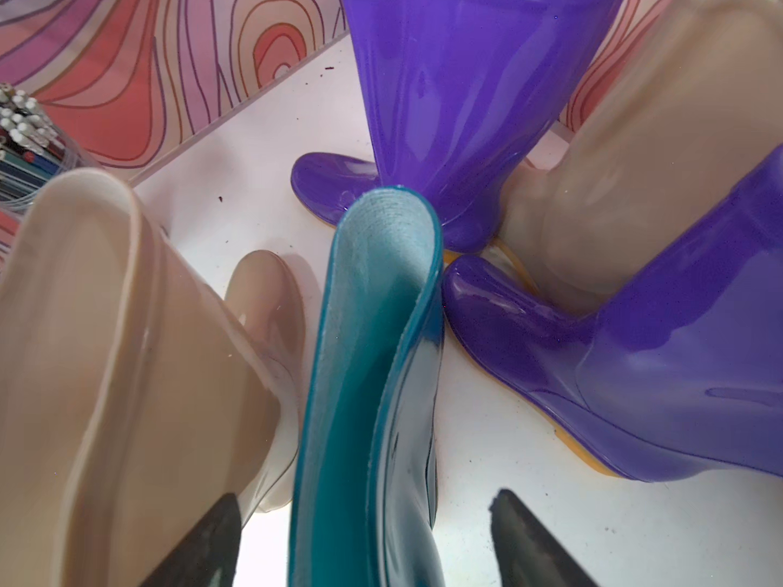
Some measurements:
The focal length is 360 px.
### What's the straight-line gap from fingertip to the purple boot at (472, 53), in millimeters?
228

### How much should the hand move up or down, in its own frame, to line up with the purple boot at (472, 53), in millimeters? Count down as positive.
-116

